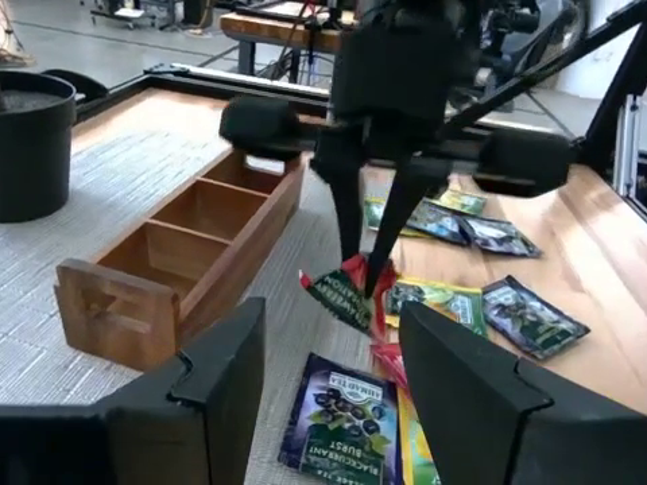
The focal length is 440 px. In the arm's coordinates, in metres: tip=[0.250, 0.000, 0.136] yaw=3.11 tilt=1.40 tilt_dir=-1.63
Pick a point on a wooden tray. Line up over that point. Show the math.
Wooden tray: at (181, 243)
Spot straight below the gripper: below the image
Error right in the image: about -0.084 m
Error up in the image: about 0.181 m
Image right, in the arm's axes = (cos(yaw), sin(yaw)) = (cos(3.11), sin(3.11)) = (-1.000, 0.032)
Image up, in the arm's axes = (-sin(yaw), cos(yaw)) = (-0.032, -1.000)
Move = error right * image right + error up * image up = -0.084 * (-1.000, 0.032) + 0.181 * (-0.032, -1.000) = (0.078, -0.184) m
Target = tip + move = (0.250, 0.000) + (0.078, -0.184) = (0.328, -0.184) m
Distance to move = sqrt(0.078^2 + (-0.184)^2) = 0.200 m
Already lined up (within 0.02 m)? 0.200 >= 0.02, so no
